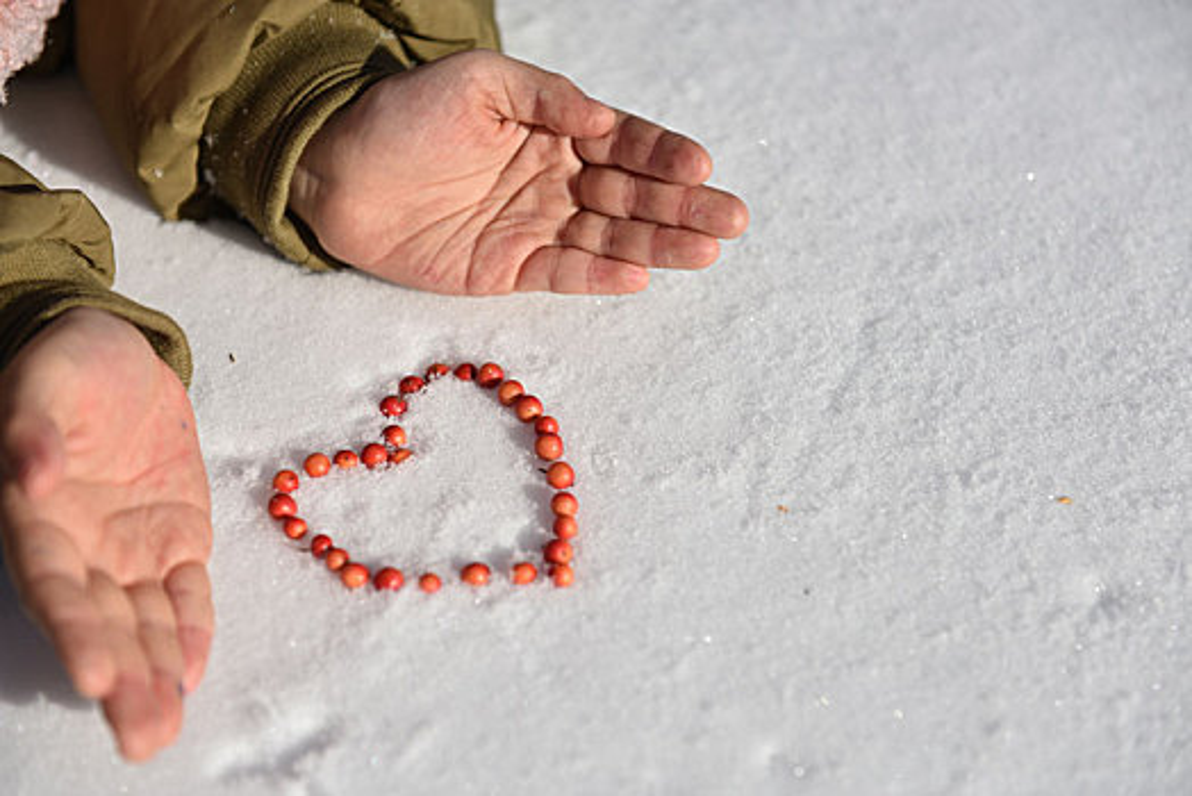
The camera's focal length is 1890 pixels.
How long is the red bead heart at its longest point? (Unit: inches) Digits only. 4.5
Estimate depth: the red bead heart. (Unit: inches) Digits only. 28.3
